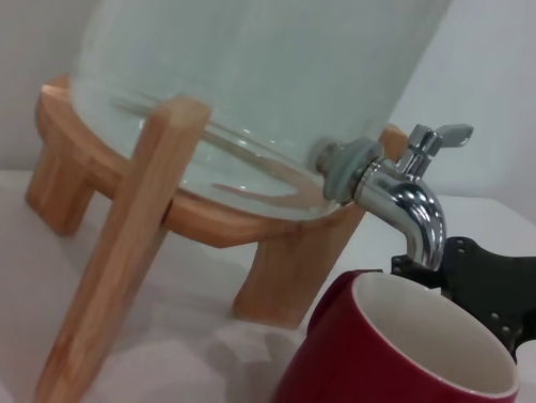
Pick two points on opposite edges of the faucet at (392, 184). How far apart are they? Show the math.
Actual size ≈ 5.0 cm
Edges: (315, 166), (434, 194)
Size in pixels = √((434 − 315)² + (194 − 166)²) = 122 px
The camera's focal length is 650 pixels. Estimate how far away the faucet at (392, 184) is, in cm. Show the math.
Depth = focal length × actual size ÷ size in pixels = 650 × 5.0 ÷ 122 = 26.6 cm
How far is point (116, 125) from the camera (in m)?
0.281
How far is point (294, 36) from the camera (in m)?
0.258
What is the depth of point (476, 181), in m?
0.816
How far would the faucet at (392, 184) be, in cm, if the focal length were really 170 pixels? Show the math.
Depth = focal length × actual size ÷ size in pixels = 170 × 5.0 ÷ 122 = 7.0 cm
